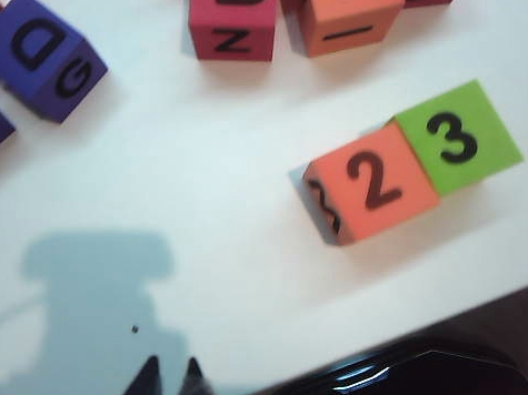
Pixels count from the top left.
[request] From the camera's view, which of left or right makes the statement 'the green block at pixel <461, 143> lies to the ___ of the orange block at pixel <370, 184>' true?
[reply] right
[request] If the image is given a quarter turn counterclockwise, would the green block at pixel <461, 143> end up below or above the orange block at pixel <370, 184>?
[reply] above
